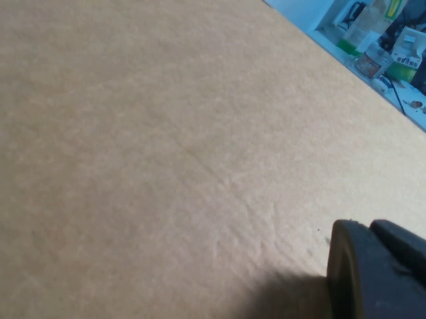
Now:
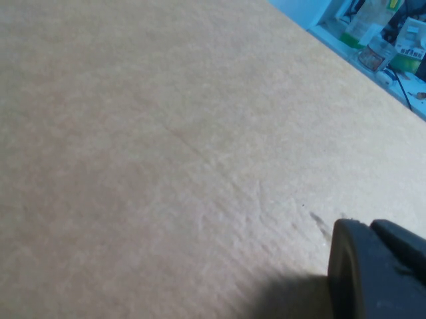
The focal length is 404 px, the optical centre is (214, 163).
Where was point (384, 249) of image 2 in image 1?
on the gripper
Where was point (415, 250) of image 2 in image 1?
on the gripper
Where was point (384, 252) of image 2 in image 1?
on the gripper
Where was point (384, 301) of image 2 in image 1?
on the gripper
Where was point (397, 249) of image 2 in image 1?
on the gripper
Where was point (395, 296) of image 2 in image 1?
on the gripper
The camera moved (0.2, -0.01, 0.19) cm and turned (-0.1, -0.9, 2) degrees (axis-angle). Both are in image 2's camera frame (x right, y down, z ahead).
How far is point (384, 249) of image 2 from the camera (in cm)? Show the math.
In image 1: it moves with the camera, so can't triangulate
Depth by eye: about 9.7 cm
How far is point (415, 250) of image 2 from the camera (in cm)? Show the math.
In image 1: it moves with the camera, so can't triangulate
Depth by eye: about 9.7 cm
